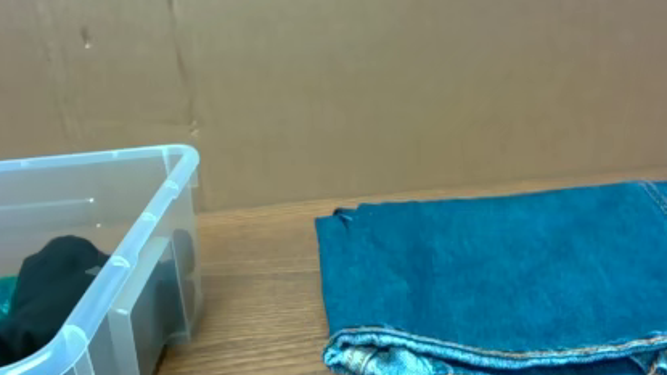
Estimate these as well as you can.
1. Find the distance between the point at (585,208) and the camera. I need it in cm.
Somewhere near 42.9 cm.
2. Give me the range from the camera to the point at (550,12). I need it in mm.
Looks like 603 mm.
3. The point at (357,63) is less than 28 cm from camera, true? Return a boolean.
False
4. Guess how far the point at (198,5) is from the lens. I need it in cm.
The point at (198,5) sits about 55.6 cm away.
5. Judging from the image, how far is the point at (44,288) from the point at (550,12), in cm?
About 57.5 cm.
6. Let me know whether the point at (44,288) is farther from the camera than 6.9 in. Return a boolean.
True
